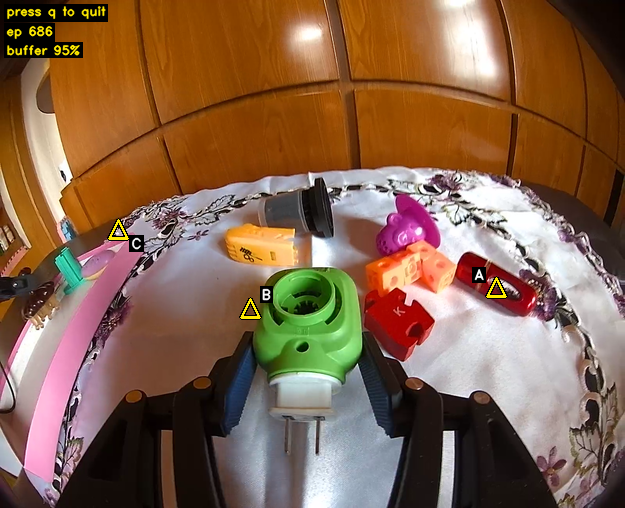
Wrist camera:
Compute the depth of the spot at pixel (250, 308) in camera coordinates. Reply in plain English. It's about 168 millimeters away.
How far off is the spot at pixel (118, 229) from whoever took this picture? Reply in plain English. Looks like 366 millimeters.
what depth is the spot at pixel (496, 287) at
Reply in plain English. Around 134 millimeters.
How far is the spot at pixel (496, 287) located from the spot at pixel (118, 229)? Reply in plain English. I'd say 575 millimeters.
